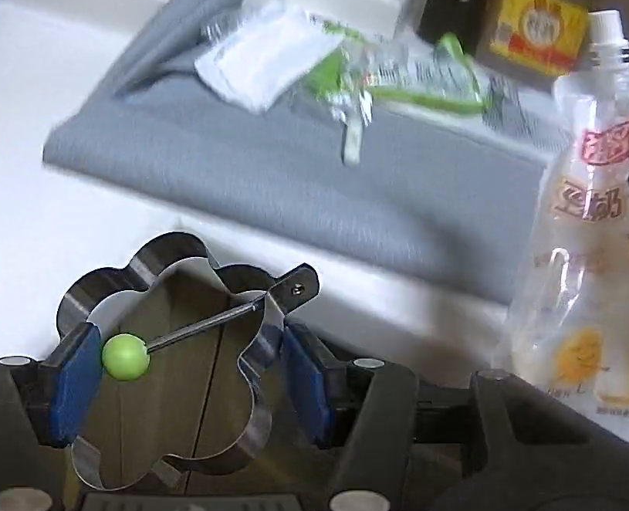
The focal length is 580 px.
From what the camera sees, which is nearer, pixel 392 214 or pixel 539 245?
pixel 539 245

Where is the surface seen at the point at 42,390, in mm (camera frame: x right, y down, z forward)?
(-47, 25, 93)

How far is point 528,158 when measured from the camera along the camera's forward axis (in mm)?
522

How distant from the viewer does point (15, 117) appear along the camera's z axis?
16.06 inches

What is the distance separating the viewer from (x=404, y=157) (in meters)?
0.467

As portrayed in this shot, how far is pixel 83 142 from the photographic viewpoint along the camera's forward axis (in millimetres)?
360

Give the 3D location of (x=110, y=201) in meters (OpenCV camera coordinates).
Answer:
(-0.133, -0.035, 0.362)

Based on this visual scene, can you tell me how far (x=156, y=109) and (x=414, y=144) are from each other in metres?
0.219

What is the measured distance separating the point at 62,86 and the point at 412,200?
0.313 metres

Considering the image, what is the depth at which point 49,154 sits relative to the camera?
0.363 meters

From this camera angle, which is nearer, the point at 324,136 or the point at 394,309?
the point at 394,309

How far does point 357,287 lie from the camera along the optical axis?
13.97 inches

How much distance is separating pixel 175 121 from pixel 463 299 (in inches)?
9.33

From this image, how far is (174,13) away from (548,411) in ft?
1.592

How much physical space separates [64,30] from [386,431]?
59.4cm

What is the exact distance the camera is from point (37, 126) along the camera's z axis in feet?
1.329

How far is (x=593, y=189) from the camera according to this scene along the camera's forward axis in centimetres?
23.5

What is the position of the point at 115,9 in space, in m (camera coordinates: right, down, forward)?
(-0.201, -0.256, 0.536)

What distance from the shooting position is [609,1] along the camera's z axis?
27.30 inches

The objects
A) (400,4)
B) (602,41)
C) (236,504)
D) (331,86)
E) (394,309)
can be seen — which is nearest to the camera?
(236,504)

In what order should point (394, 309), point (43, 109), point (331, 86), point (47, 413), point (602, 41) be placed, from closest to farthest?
1. point (47, 413)
2. point (602, 41)
3. point (394, 309)
4. point (43, 109)
5. point (331, 86)

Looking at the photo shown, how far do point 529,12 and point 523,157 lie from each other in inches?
9.80

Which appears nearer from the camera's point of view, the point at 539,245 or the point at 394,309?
the point at 539,245
